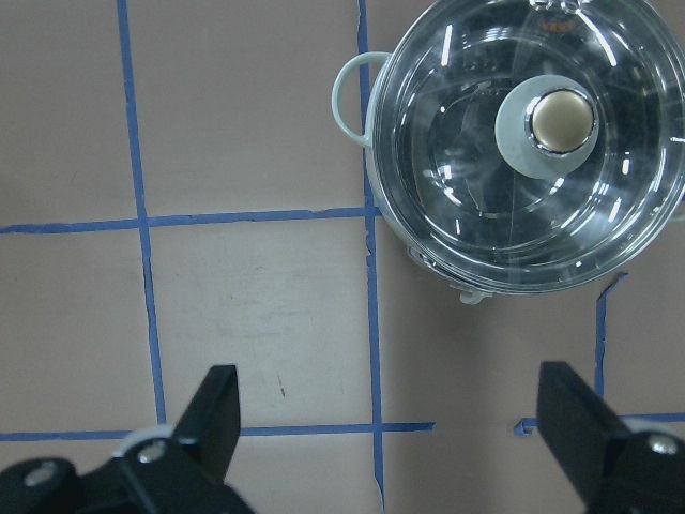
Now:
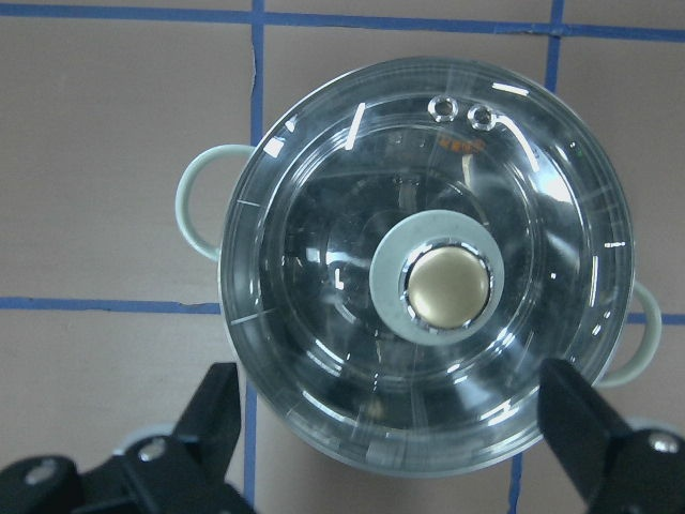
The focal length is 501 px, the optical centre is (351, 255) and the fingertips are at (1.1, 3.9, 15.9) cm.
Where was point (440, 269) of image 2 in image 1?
[556, 107]
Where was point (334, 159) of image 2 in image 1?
[455, 52]
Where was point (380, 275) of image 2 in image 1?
[503, 129]
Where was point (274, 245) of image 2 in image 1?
[408, 127]
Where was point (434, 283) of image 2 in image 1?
[553, 118]
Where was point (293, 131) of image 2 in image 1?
[427, 27]
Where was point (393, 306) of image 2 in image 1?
[515, 150]
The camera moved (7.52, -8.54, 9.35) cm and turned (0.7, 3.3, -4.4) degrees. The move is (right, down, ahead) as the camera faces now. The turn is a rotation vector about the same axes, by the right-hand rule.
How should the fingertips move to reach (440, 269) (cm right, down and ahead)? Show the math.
Same point in image 1: (556, 107)
Lens distortion: small
Without the rotation = (556, 107) rotated by (-0.7, -3.3, 4.4) degrees = (533, 131)
Shift in y = 131 − 269 = -138 px
Pixels from centre = 131 − 255 = -124 px
Depth = (focal length × move down − pixels from centre × move ahead) / shift = (501 × (-8.54) − (-124) × 9.35) / (-138) = (-4278.54 − (-1159.4)) / (-138) = -3119.14 / (-138) = 22.6 cm
Right of the camera = (x − centre x) × depth / focal length = (440 − 351) × 22.6 / 501 = 4.0 cm
Down from the camera = (y − centre y) × depth / focal length = (269 − 255) × 22.6 / 501 = 0.6 cm
From the fingertips = (right, down, depth) − fingertips = (4.0, 0.6, 22.6) − (1.1, 3.9, 15.9) = (2.9, -3.3, 6.7) cm
Between the fingers? no
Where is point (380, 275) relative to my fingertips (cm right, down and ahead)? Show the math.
Same point in image 1: (503, 129)
Lens distortion: small
Without the rotation = (503, 129) rotated by (-0.7, -3.3, 4.4) degrees = (480, 148)
Shift in y = 148 − 275 = -127 px
Pixels from centre = 148 − 255 = -107 px
Depth = (focal length × move down − pixels from centre × move ahead) / shift = (501 × (-8.54) − (-107) × 9.35) / (-127) = (-4278.54 − (-1000.45)) / (-127) = -3278.09 / (-127) = 25.8 cm
Right of the camera = (x − centre x) × depth / focal length = (380 − 351) × 25.8 / 501 = 1.5 cm
Down from the camera = (y − centre y) × depth / focal length = (275 − 255) × 25.8 / 501 = 1.0 cm
From the fingertips = (right, down, depth) − fingertips = (1.5, 1.0, 25.8) − (1.1, 3.9, 15.9) = (0.4, -2.9, 9.9) cm
Between the fingers? no
